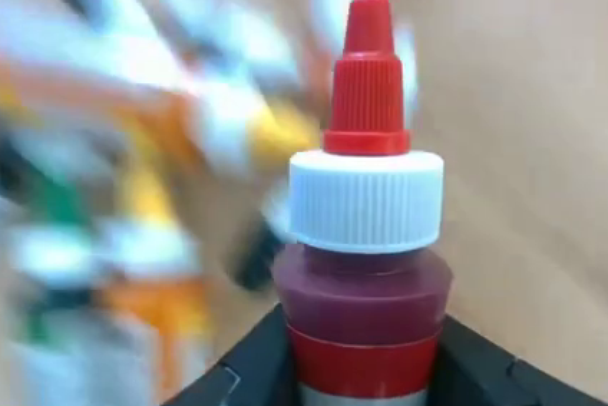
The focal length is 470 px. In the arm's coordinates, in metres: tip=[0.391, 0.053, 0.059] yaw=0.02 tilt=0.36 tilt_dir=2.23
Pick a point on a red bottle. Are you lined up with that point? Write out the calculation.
Red bottle: at (363, 280)
Spot straight below the gripper: (363, 328)
Gap right in the picture ≈ 0.004 m
Gap up in the picture ≈ 0.016 m
Picture right, in the arm's axes = (cos(yaw), sin(yaw)) = (cos(0.02), sin(0.02)) = (1.000, 0.020)
Picture up, in the arm's axes = (-sin(yaw), cos(yaw)) = (-0.020, 1.000)
Move = gap right × picture right + gap up × picture up = 0.004 × (1.000, 0.020) + 0.016 × (-0.020, 1.000) = (0.004, 0.016) m
Goal = tip + move = (0.391, 0.053) + (0.004, 0.016) = (0.395, 0.069) m
Distance to move = √(0.004² + 0.016²) = 0.016 m
Lined up (within 0.02 m)? 0.016 < 0.02, so yes
